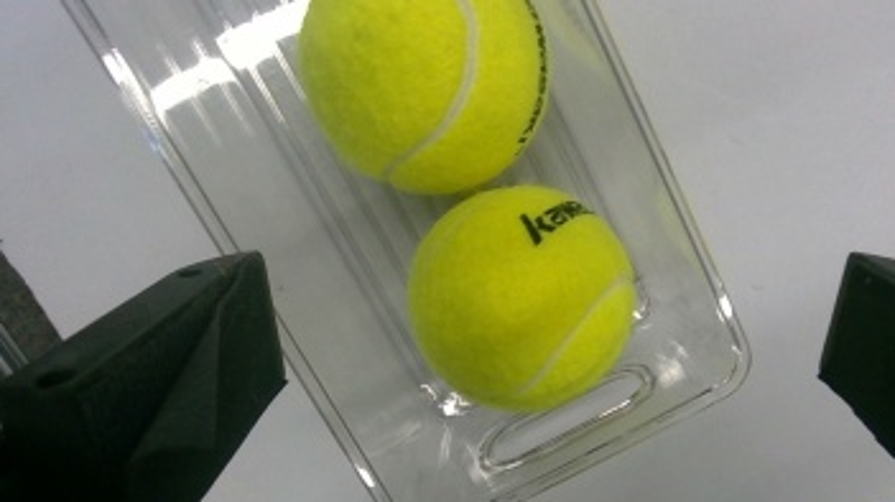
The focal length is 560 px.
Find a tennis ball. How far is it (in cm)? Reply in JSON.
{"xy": [424, 70], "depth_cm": 12.7}
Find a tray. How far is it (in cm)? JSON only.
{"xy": [450, 457], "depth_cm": 21.5}
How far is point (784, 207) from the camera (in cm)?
20.6
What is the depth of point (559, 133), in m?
0.195
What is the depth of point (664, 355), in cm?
21.4
